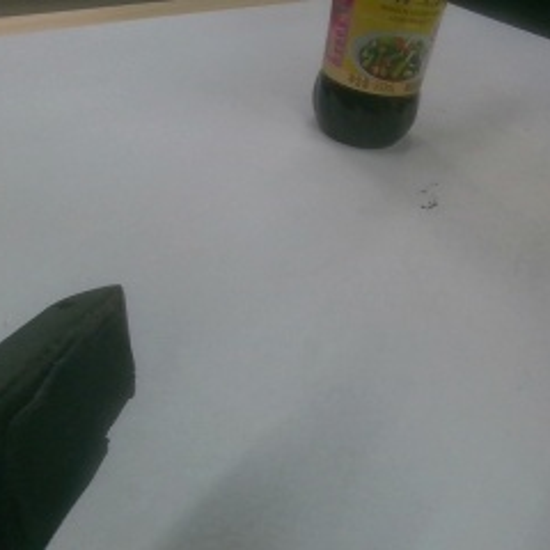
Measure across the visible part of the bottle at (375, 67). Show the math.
True span ≈ 5.5 cm
Edge pixels: (323, 57), (419, 77)
Span in pixels = sqrt((419 - 323)^2 + (77 - 57)^2) = 98 px
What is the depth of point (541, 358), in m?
0.20
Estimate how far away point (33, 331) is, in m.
0.07
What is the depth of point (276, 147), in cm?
28.8
